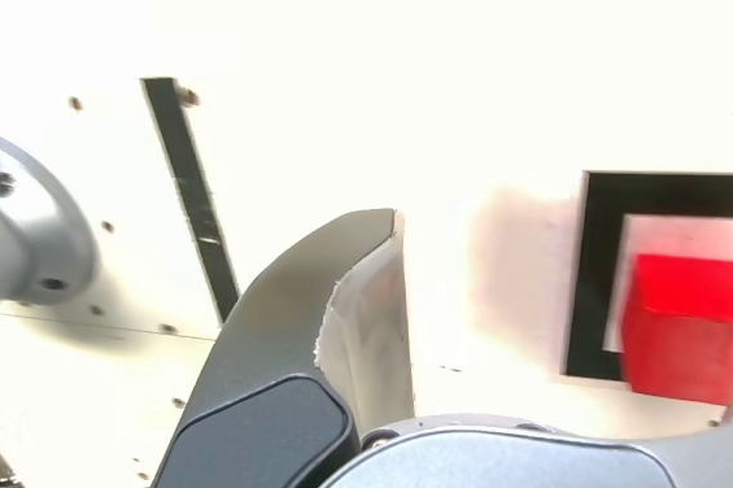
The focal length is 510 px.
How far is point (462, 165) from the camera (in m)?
0.21
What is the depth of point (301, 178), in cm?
22.9
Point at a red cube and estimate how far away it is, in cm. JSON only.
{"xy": [693, 313], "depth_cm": 17.3}
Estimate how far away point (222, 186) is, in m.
0.24
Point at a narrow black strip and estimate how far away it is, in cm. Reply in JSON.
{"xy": [162, 95], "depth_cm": 22.5}
